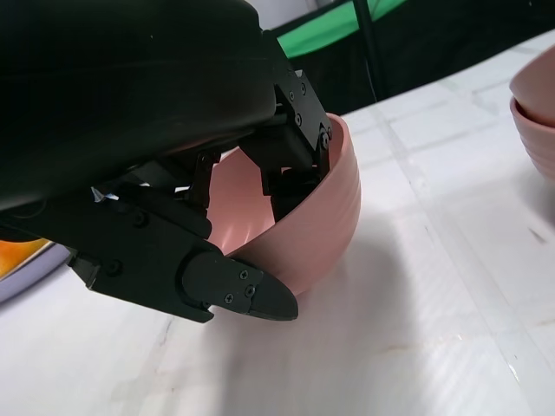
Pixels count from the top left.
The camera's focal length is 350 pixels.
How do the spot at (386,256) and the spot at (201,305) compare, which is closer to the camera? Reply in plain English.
Of the spot at (201,305) and the spot at (386,256), the one nearer the lens is the spot at (201,305).
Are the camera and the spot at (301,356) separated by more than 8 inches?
no
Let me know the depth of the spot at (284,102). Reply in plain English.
Judging by eye, the spot at (284,102) is 4.4 inches from the camera.
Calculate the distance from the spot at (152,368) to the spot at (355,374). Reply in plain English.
Straight-line distance, the spot at (152,368) to the spot at (355,374): 4.5 inches.
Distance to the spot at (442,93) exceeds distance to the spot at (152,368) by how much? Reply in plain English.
The range offset of the spot at (442,93) beyond the spot at (152,368) is 7.5 inches.
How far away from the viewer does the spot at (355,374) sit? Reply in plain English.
The spot at (355,374) has a depth from the camera of 5.4 inches.
